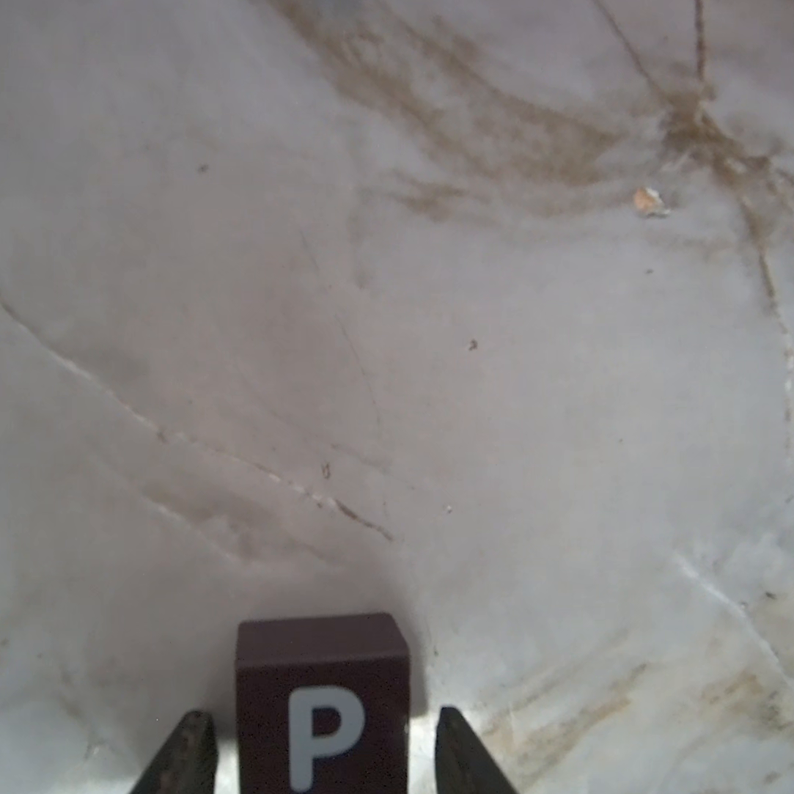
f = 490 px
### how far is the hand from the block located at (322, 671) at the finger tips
roughly 2.3 centimetres

